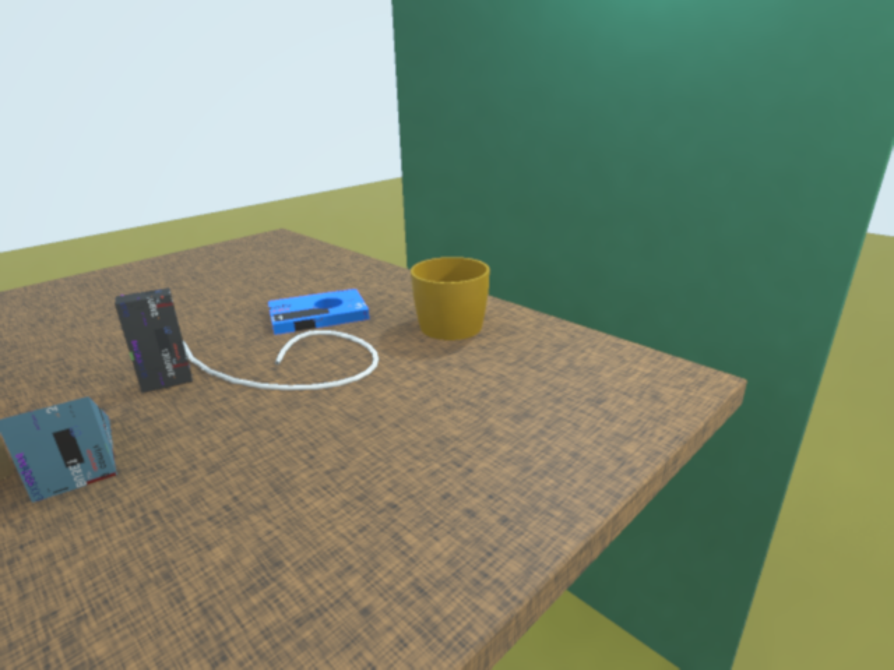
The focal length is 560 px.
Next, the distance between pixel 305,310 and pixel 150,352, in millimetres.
190 mm
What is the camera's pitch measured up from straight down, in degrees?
64 deg
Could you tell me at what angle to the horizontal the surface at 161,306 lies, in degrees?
90 deg
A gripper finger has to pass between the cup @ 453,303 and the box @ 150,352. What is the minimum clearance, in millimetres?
238 mm
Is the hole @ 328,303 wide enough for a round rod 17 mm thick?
yes
